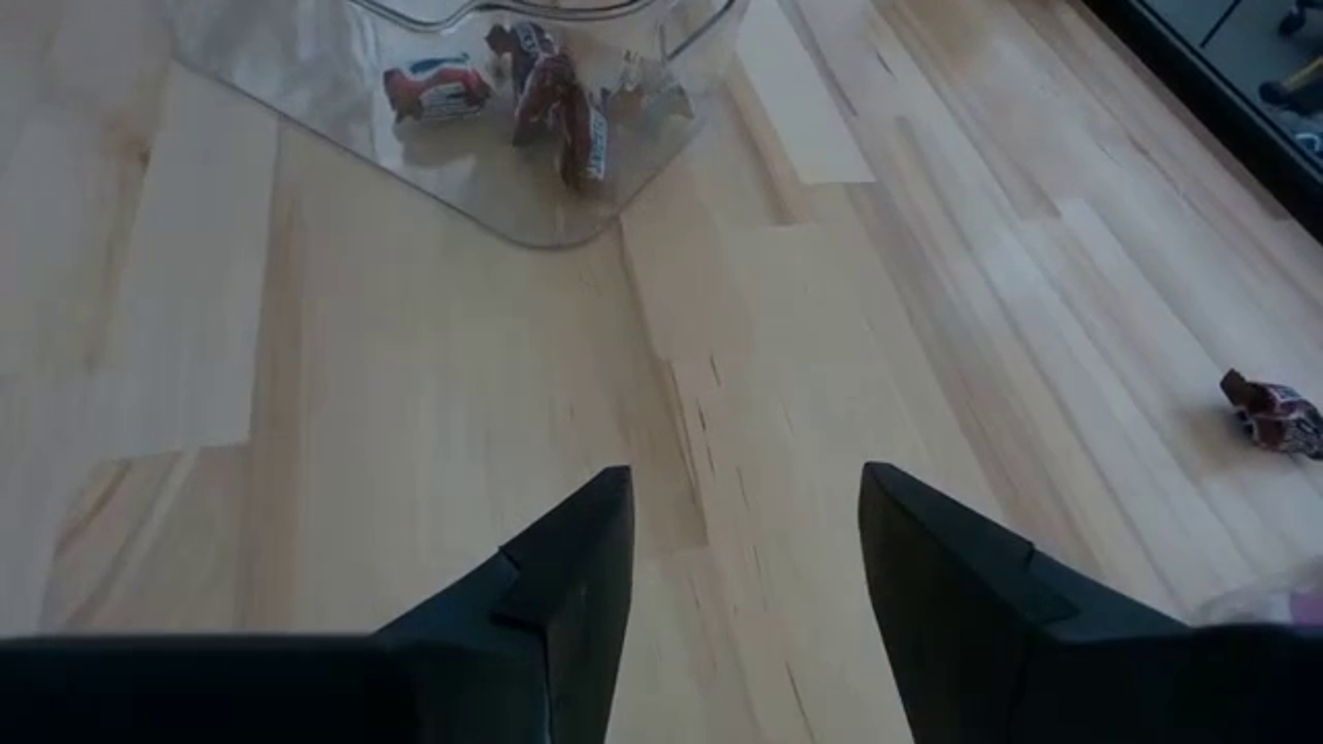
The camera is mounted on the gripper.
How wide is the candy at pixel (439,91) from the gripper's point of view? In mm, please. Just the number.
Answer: 27
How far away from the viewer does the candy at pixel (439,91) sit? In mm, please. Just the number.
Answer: 289
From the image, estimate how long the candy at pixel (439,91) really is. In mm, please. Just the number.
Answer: 43
